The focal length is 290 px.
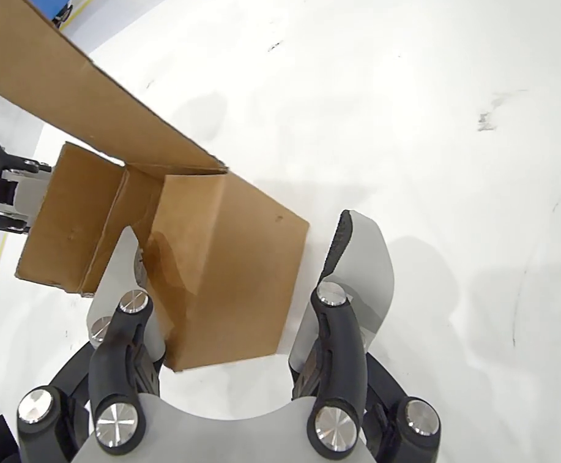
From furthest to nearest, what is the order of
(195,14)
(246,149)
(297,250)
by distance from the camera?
(195,14)
(246,149)
(297,250)

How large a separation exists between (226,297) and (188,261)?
0.025 meters

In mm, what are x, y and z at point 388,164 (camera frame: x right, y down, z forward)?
(56, -36, 164)

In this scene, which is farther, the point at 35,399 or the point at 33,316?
the point at 33,316

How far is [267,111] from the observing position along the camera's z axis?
8.64 inches

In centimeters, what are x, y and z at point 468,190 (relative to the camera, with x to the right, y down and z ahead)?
(8.5, -1.9, 14.2)

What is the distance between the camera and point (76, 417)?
0.067m

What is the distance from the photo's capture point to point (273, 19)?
23.8 centimetres

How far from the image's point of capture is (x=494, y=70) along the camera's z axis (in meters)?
0.147

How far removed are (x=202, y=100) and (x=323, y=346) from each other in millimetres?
258

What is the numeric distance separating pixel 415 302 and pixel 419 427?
0.081 metres

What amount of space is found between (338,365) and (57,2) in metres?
4.295

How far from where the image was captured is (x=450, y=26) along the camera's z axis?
0.531 ft

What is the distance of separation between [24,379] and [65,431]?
40.9 centimetres

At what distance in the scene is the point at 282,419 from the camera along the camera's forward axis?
0.062 m

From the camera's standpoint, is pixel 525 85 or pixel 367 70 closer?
pixel 525 85

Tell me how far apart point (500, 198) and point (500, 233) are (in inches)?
0.60

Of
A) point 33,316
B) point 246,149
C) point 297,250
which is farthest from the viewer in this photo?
point 33,316

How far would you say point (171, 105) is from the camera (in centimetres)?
29.2

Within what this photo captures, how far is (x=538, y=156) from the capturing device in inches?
5.13

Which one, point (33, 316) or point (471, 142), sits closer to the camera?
point (471, 142)

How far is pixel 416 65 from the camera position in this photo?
168mm

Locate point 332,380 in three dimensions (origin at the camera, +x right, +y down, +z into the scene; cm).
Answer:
(1.1, 3.3, 6.8)
